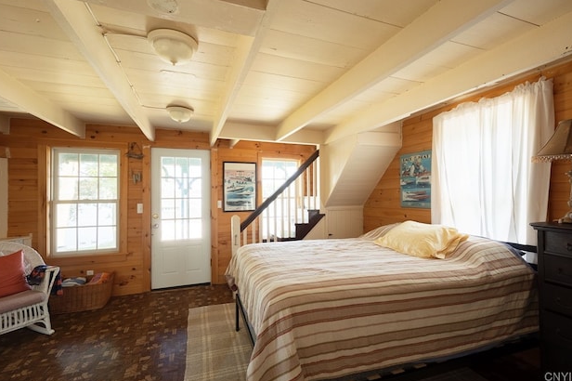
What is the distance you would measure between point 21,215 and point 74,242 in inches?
25.0

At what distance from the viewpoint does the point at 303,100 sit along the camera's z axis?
2376mm

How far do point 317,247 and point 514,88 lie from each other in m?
2.06

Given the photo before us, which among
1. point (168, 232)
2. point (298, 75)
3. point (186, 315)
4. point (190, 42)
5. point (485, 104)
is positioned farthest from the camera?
point (168, 232)

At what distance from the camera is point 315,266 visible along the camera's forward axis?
185 cm

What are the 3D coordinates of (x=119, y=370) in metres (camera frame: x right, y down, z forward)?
(-1.28, 1.38, 1.95)

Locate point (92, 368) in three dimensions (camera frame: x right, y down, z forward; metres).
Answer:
(-1.50, 1.38, 1.98)

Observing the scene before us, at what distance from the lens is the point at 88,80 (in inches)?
78.2

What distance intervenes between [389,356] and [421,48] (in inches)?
63.0

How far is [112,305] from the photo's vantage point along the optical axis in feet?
10.3

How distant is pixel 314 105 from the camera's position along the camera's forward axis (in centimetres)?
226

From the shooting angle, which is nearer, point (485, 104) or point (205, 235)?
point (485, 104)

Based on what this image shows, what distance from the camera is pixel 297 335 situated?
1.28 m

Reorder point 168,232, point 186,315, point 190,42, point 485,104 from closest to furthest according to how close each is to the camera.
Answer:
point 190,42, point 485,104, point 186,315, point 168,232

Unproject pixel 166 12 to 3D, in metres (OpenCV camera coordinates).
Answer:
(-0.47, -0.70, 1.01)

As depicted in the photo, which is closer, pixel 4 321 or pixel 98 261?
pixel 4 321

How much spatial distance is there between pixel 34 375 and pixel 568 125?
13.0 ft

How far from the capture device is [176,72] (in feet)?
5.98

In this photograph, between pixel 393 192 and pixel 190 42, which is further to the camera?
pixel 393 192

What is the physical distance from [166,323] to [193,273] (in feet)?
3.75

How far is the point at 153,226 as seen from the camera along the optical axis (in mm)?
3661

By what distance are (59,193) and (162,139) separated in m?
1.44

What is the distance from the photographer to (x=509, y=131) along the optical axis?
6.73 ft
